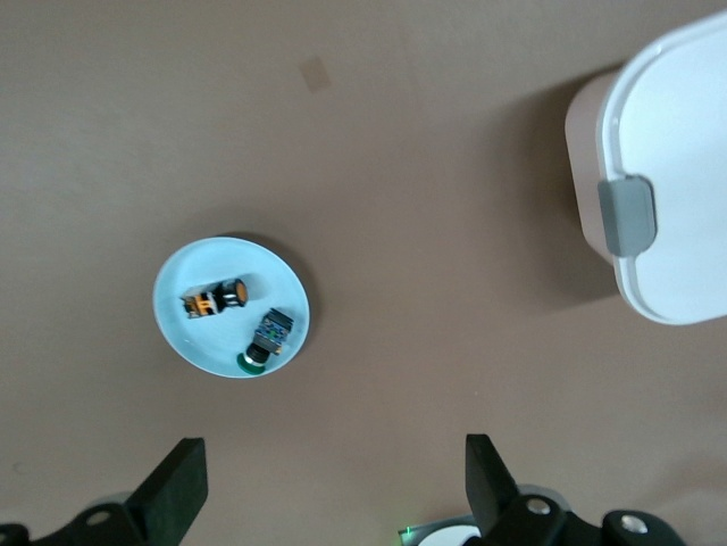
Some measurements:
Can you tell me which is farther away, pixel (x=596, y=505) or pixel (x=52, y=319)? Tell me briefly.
Of pixel (x=596, y=505) and pixel (x=52, y=319), the one sitting further away is pixel (x=596, y=505).
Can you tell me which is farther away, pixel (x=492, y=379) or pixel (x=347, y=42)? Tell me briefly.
Of pixel (x=492, y=379) and pixel (x=347, y=42), the one sitting further away is pixel (x=492, y=379).
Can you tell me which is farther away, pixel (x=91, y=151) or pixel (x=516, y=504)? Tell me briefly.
Of pixel (x=91, y=151) and pixel (x=516, y=504), the one sitting further away is pixel (x=91, y=151).
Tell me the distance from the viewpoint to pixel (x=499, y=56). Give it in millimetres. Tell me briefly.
Measured from the camera, pixel (x=499, y=56) is 443mm away.
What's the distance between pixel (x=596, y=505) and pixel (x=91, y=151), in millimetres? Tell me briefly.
The distance from pixel (x=596, y=505) to pixel (x=91, y=151) is 824mm.
